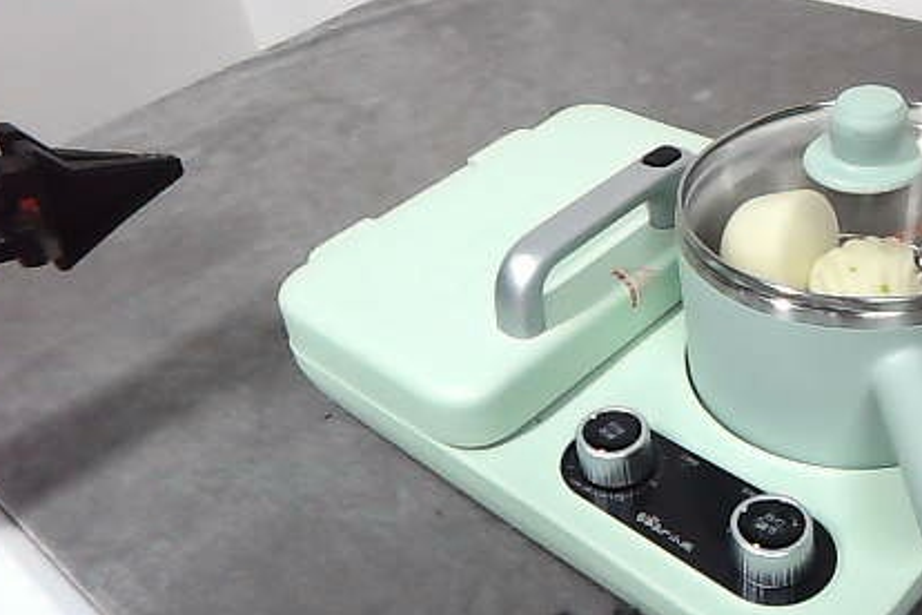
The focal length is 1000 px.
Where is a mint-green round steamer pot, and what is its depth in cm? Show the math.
Pixel: (825, 379)
Endpoints: (832, 467), (885, 90)
Size in pixels = √((885 - 832)² + (467 - 90)²) = 381 px
Actual size ≈ 15.6 cm
Distance = focal length × actual size / size in pixels = 1000 × 15.6 / 381 = 40.9 cm
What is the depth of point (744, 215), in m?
0.458
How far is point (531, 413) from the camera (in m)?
0.474
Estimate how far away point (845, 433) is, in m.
0.420
